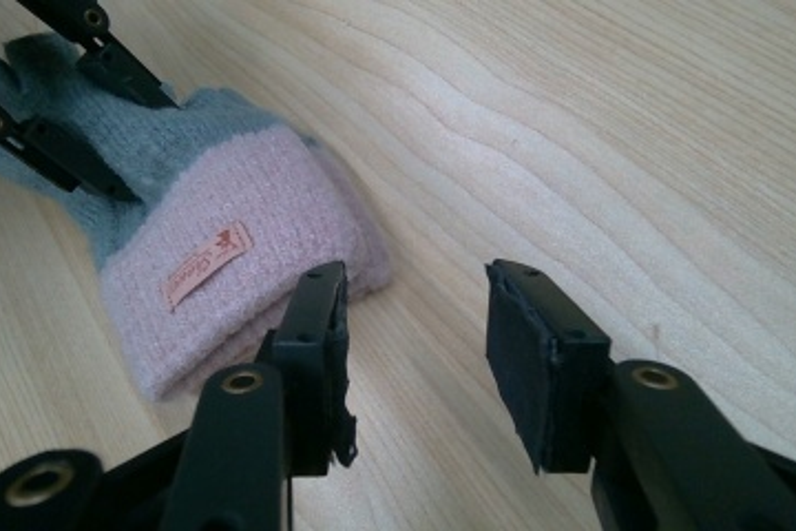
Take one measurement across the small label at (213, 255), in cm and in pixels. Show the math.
Real span ~ 3.2 cm
Edge pixels: (164, 295), (244, 232)
Apparent span = sqrt((244 - 164)**2 + (295 - 232)**2) = 102 px
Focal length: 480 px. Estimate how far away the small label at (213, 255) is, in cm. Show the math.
Distance from the camera = focal length * real span / apparent span = 480 * 3.2 / 102 = 15.1 cm
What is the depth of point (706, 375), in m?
0.131
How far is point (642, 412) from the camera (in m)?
0.061
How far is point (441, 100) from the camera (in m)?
0.179
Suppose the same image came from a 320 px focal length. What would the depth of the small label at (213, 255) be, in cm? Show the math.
Distance from the camera = focal length * real span / apparent span = 320 * 3.2 / 102 = 10.0 cm
